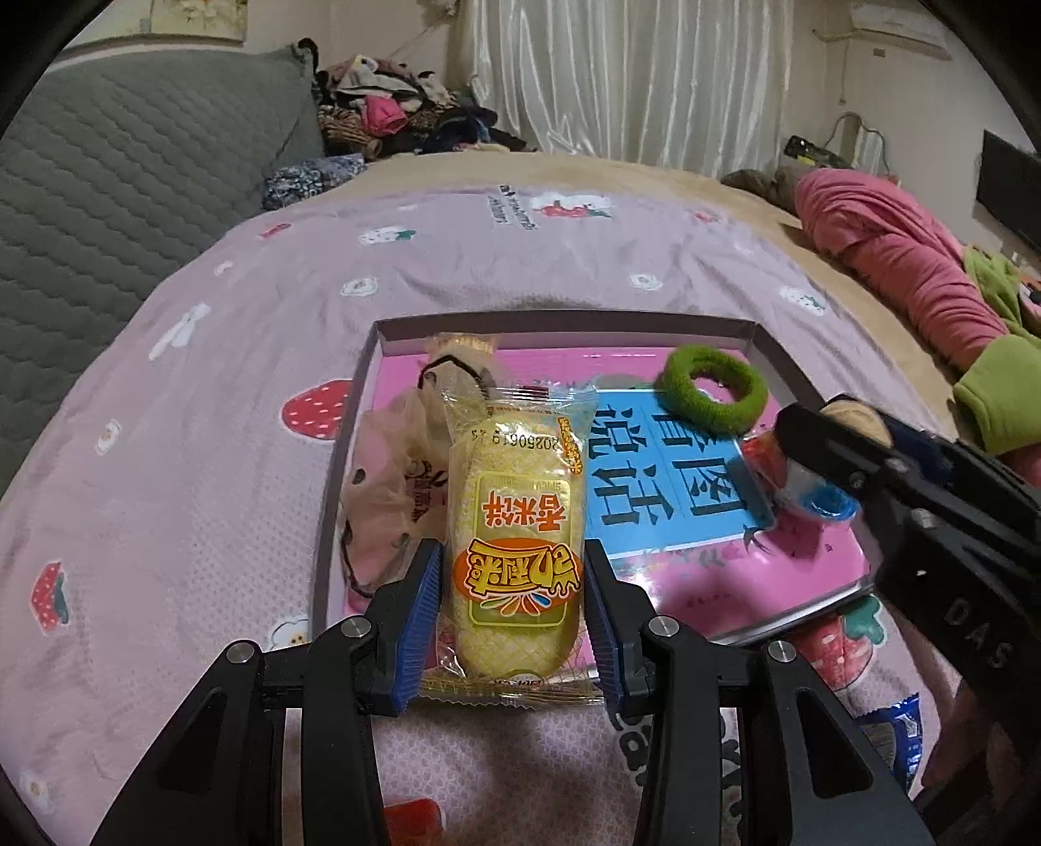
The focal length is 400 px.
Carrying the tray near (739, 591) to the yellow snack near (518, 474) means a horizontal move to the left in the frame.
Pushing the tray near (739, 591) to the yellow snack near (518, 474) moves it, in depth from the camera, closer
